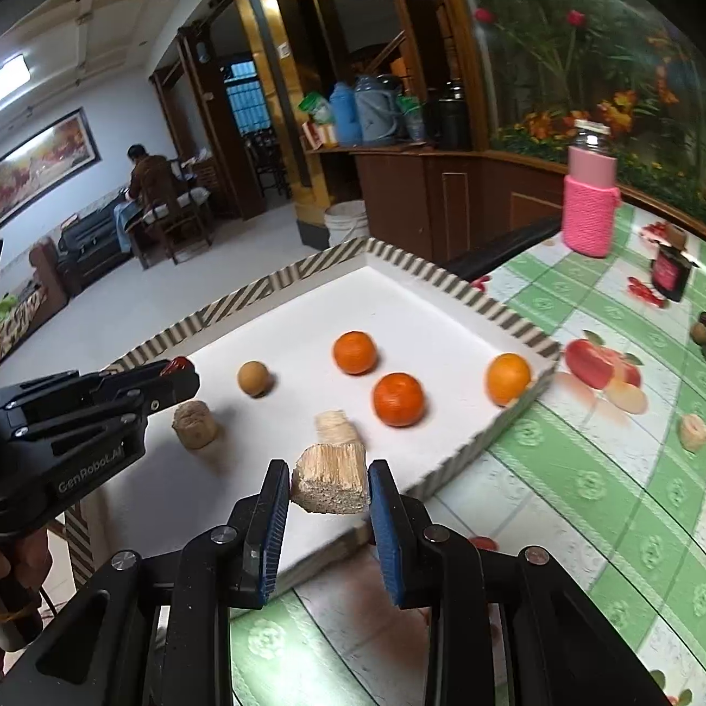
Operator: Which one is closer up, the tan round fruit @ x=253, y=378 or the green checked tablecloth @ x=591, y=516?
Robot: The green checked tablecloth is the nearer one.
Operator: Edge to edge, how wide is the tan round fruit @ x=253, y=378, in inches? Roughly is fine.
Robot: It measures about 1 inch.
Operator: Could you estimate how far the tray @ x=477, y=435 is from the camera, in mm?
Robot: Depth: 151 millimeters.
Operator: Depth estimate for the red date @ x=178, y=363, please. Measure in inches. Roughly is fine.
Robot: Roughly 7 inches from the viewpoint.
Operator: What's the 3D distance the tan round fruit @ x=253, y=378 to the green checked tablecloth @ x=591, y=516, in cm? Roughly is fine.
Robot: It's about 24 centimeters.
